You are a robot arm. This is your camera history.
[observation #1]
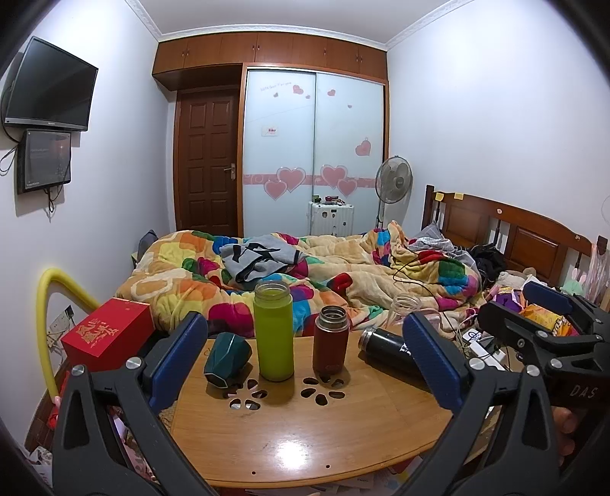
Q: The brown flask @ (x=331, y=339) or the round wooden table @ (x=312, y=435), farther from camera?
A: the brown flask
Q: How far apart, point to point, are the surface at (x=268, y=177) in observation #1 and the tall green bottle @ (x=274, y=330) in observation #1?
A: around 2.092 m
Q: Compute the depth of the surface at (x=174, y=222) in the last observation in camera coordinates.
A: around 2.720 m
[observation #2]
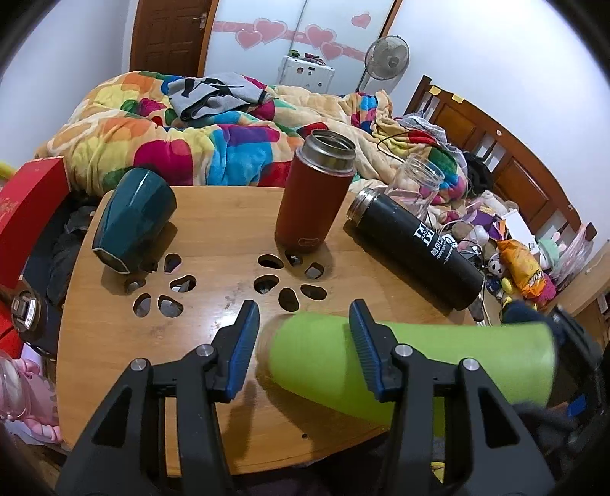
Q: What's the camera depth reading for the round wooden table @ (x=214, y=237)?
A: around 0.250 m
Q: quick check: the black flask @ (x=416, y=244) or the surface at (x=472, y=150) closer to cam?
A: the black flask @ (x=416, y=244)
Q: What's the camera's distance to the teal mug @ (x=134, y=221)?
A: around 0.166 m
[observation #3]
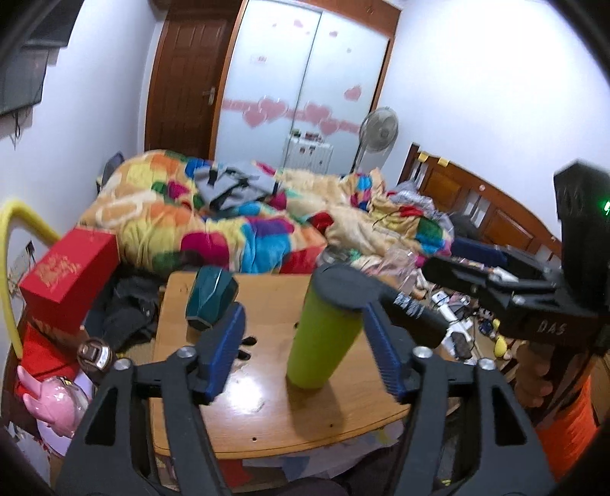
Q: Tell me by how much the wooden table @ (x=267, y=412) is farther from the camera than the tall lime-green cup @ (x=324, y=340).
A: around 0.032 m
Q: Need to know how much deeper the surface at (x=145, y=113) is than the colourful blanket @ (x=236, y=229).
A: around 1.277 m
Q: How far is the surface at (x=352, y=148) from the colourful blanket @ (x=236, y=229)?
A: around 2.109 m
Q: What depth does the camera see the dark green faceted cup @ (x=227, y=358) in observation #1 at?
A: around 0.344 m
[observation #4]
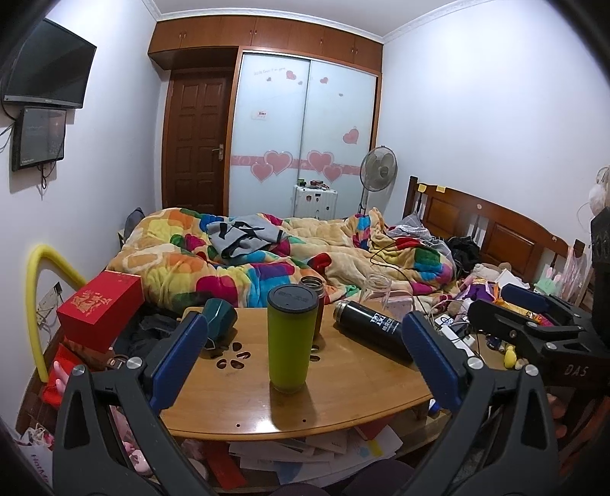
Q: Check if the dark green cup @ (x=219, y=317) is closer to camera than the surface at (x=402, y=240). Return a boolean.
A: true
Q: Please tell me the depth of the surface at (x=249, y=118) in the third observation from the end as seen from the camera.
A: around 0.578 m
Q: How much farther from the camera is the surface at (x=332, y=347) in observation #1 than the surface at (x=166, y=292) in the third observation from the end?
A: 0.179 m
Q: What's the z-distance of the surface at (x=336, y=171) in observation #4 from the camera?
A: around 2.426 m
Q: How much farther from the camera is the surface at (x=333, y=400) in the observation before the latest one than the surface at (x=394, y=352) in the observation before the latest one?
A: around 0.188 m
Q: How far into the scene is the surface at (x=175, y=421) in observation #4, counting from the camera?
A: around 0.235 m
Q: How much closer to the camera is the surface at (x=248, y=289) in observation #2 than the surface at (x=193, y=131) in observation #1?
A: 2.210 m
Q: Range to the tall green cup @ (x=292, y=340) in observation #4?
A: around 0.281 m
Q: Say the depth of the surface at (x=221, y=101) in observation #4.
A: around 2.343 m
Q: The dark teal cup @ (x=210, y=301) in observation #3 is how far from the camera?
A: around 0.303 m
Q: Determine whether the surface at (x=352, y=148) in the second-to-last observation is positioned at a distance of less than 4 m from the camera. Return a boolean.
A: true
